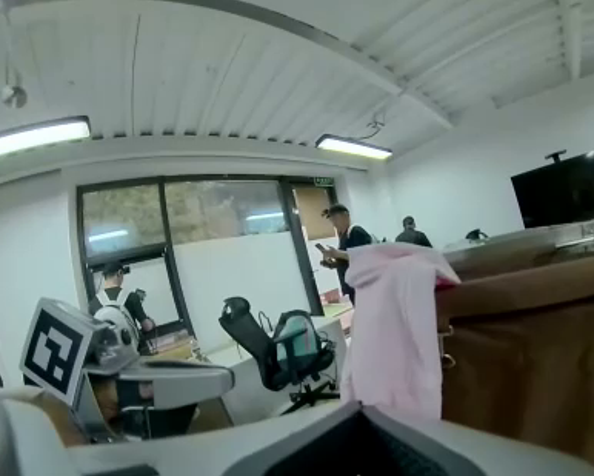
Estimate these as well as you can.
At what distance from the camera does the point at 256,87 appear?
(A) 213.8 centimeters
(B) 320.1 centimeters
A

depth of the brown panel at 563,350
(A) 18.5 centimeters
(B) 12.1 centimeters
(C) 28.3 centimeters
B

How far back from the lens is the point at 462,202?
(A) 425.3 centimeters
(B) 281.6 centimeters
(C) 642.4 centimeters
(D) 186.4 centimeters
B

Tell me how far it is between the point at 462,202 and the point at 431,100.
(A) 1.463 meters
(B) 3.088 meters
A

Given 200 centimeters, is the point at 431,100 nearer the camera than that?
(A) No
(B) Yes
A

